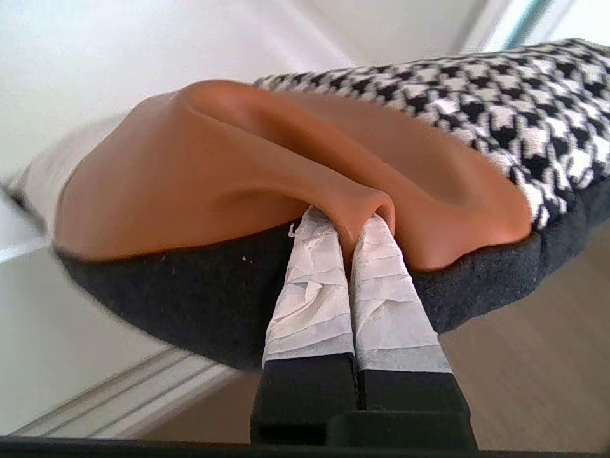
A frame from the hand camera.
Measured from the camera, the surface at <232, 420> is 82.4cm away.
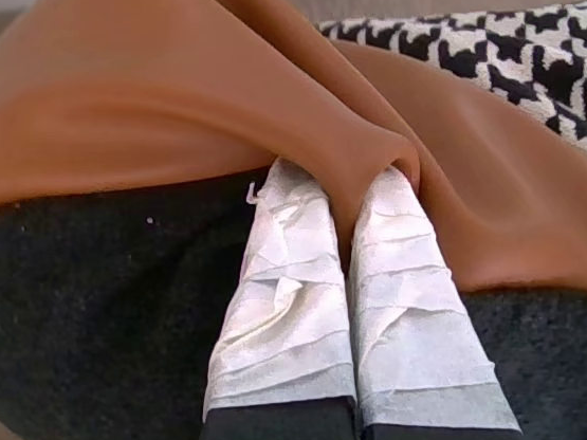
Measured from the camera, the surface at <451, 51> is 20.6cm away.
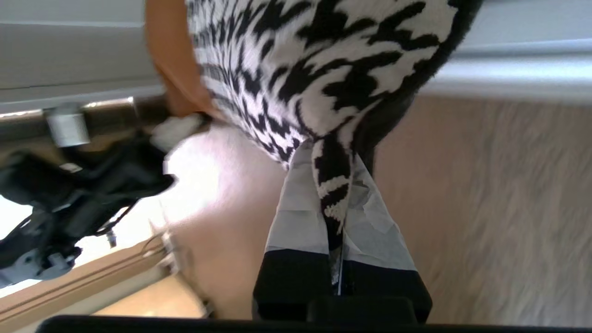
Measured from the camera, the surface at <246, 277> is 90.3cm away.
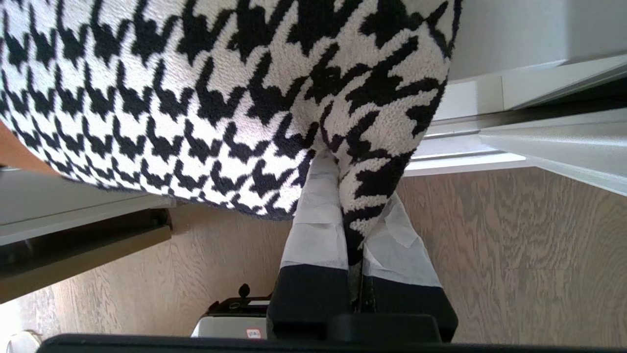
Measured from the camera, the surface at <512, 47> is 15.0cm away.
